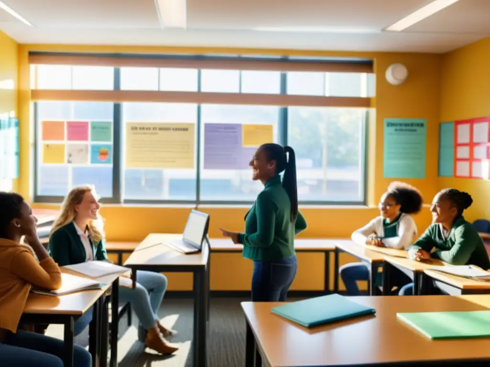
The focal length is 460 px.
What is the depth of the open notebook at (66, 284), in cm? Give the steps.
Edges: (31, 291), (96, 281)
True size: about 33.3 cm
Size in pixels = sqrt((96 - 31)^2 + (291 - 281)^2) = 66 px
Distance from the camera = focal length * true size / size in pixels = 460 * 33.3 / 66 = 232.1 cm
